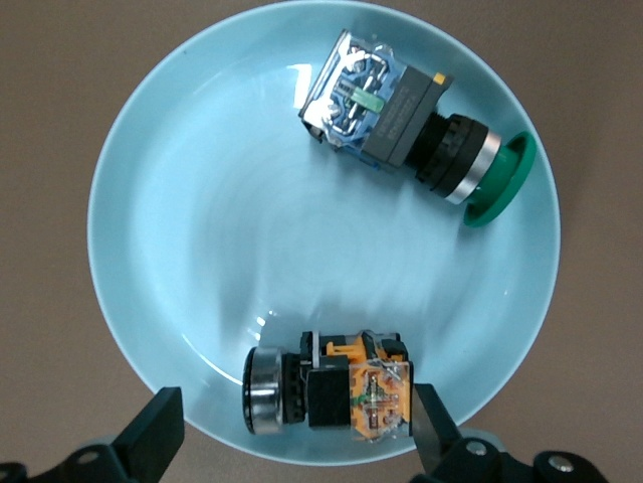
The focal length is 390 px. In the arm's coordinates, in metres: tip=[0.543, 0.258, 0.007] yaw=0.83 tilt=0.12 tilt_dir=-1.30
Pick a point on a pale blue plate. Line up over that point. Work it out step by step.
Pale blue plate: pixel (237, 233)
Spot straight below the gripper: (300, 393)
Offset right in the picture ≈ -0.028 m
Offset up in the picture ≈ 0.066 m
Picture right, in the arm's axes = (cos(yaw), sin(yaw)) = (cos(0.83), sin(0.83)) = (0.675, 0.738)
Picture up, in the arm's axes = (-sin(yaw), cos(yaw)) = (-0.738, 0.675)
Move = offset right × picture right + offset up × picture up = -0.028 × (0.675, 0.738) + 0.066 × (-0.738, 0.675) = (-0.068, 0.024) m
Target = tip + move = (0.543, 0.258) + (-0.068, 0.024) = (0.475, 0.282) m
Distance to move = √((-0.068)² + 0.024²) = 0.072 m
Lined up before moving (within 0.02 m)? 0.072 ≥ 0.02, so no
